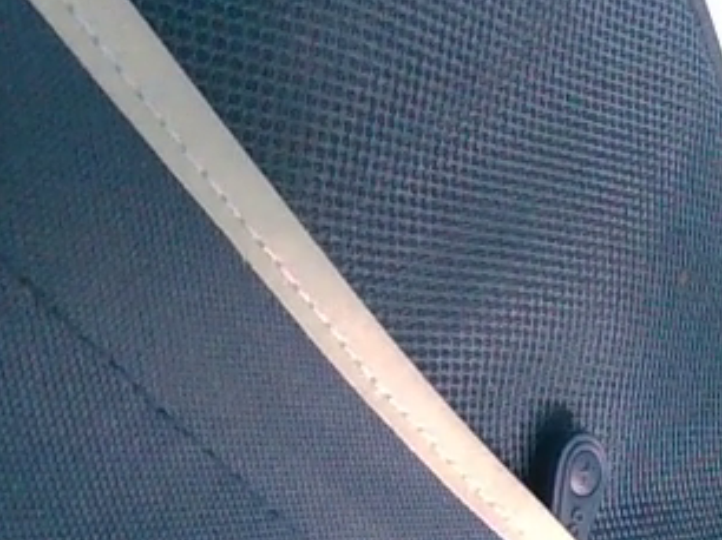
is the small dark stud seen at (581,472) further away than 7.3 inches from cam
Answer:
no
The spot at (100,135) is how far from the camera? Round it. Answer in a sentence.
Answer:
As far as I can tell, the spot at (100,135) is 4 inches from the camera.
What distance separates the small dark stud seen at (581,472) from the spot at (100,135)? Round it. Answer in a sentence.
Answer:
The small dark stud seen at (581,472) and the spot at (100,135) are 4 inches apart.
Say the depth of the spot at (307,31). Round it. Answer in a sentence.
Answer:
The spot at (307,31) lies at roughly 5 inches from the camera.
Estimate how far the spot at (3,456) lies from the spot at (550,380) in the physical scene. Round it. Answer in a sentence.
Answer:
The spot at (550,380) and the spot at (3,456) are 3 inches apart.
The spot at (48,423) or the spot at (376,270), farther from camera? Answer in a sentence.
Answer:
Between the spot at (48,423) and the spot at (376,270), the greater distance from the camera belongs to the spot at (376,270).
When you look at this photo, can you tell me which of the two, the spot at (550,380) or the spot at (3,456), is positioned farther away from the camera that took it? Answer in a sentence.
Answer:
Of the pair the spot at (550,380) and the spot at (3,456), the one farther out is the spot at (550,380).
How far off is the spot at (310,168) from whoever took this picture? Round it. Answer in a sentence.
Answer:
The distance from the camera to the spot at (310,168) comes out to 5 inches.
